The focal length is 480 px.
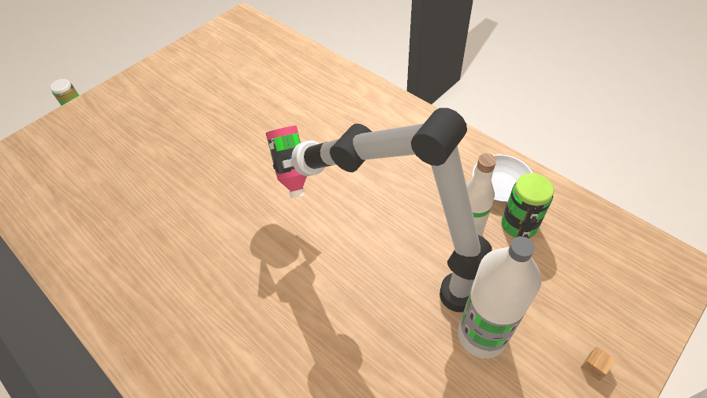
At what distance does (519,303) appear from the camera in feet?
2.194

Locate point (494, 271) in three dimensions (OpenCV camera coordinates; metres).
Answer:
(0.195, 0.100, 0.667)

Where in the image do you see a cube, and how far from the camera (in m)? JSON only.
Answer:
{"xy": [598, 363], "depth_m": 0.806}

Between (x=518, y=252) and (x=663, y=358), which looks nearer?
(x=518, y=252)

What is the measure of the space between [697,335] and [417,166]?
1411 mm

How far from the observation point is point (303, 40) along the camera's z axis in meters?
1.434

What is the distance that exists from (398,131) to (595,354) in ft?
1.697

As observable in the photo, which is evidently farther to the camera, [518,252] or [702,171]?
[702,171]

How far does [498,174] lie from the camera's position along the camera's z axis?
43.04 inches

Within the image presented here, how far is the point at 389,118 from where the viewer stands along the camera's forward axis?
1.222 m

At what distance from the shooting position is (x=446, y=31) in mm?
2247

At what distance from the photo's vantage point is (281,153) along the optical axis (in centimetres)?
91.6

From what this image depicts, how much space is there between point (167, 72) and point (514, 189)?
1.012 m

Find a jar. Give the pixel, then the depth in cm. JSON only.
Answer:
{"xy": [527, 205], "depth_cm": 90.6}

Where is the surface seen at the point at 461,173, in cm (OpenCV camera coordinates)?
(15.0, -3.6, 67.1)

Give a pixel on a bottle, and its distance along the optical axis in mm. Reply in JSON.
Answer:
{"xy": [284, 148], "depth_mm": 914}

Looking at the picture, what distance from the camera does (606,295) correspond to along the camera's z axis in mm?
913

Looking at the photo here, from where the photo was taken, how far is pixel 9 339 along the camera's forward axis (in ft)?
1.783

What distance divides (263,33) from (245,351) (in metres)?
0.978
